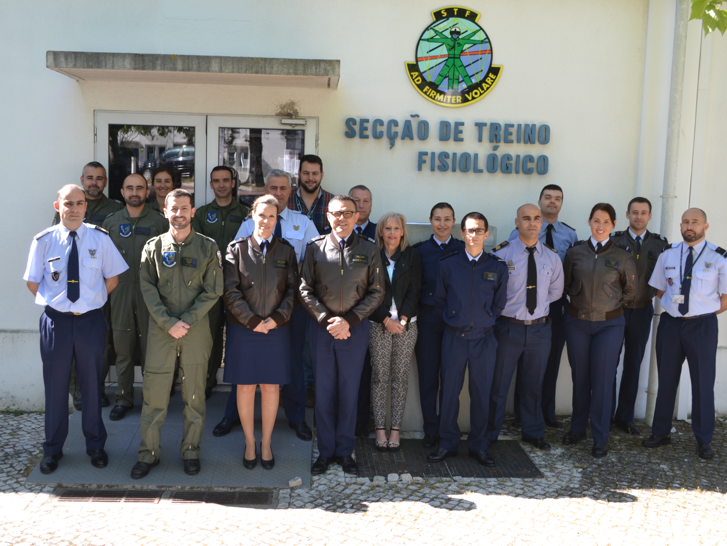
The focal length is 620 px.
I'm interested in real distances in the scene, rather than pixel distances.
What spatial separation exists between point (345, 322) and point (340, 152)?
2.14 m

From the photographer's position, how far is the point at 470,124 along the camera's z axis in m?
5.80

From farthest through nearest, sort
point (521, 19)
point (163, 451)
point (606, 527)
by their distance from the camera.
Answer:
point (521, 19)
point (163, 451)
point (606, 527)

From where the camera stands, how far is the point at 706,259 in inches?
194

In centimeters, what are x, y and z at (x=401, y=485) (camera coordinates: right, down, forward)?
(27, 147, 425)

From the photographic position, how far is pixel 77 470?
13.9 ft

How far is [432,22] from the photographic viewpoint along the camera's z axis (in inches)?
224

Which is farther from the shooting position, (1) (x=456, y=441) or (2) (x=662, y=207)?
(2) (x=662, y=207)

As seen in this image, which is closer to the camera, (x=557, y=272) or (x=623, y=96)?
(x=557, y=272)

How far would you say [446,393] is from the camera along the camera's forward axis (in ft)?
15.4

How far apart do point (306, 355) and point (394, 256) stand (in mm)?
1490

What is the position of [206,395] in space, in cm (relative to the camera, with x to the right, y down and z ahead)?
(-145, 112, 566)

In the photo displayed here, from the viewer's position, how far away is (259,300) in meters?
4.18

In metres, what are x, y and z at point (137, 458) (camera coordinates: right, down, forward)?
(-1.60, 1.31, 4.35)

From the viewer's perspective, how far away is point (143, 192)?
5.05 m

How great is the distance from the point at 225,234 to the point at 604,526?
3548 millimetres

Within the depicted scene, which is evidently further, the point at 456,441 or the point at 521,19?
the point at 521,19

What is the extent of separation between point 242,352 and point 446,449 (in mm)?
1745

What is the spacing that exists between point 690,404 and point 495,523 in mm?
3302

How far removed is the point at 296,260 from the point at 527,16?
3.34 metres

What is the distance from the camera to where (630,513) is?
3.92 m

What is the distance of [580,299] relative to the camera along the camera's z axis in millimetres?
4936

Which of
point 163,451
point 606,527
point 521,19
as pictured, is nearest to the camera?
point 606,527
